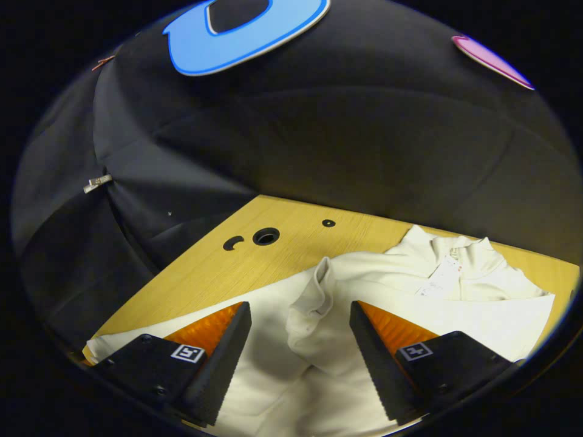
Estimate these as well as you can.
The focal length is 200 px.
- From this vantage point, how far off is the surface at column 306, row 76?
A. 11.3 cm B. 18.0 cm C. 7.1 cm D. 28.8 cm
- B
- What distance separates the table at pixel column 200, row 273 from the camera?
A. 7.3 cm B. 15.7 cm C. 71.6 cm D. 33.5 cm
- D
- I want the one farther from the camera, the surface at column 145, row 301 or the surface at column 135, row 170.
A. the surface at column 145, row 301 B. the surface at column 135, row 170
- B
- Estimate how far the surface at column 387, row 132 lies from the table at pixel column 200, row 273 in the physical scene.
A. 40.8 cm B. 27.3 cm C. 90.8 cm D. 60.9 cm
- A
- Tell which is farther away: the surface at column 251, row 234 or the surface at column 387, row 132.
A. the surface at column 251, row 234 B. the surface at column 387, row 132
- A
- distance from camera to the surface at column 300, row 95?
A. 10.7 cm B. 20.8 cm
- B
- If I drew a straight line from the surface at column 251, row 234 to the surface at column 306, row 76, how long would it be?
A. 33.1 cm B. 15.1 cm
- A
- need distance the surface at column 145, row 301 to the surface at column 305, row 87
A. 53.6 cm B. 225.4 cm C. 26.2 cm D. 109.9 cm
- A
